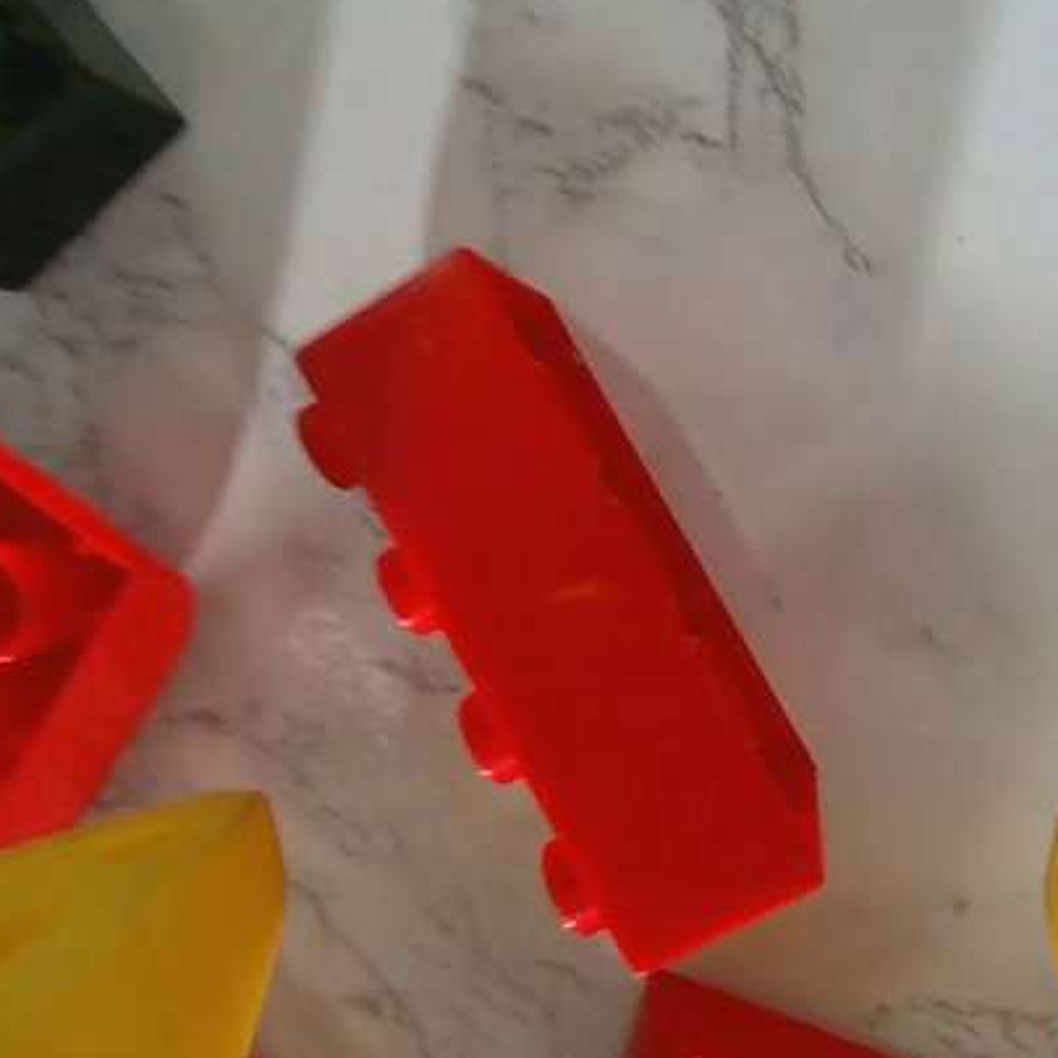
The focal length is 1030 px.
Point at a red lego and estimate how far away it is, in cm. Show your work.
Pixel: (621, 695)
Edge pixels: (385, 296), (735, 926)
Span in the image = √((735 - 385)² + (926 - 296)²) = 721 px
Actual span ≈ 6.2 cm
Distance = focal length · actual span / span in the image = 1030 · 6.2 / 721 = 8.9 cm
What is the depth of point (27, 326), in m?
0.130
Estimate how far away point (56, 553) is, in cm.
11.1
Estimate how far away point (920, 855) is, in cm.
11.6
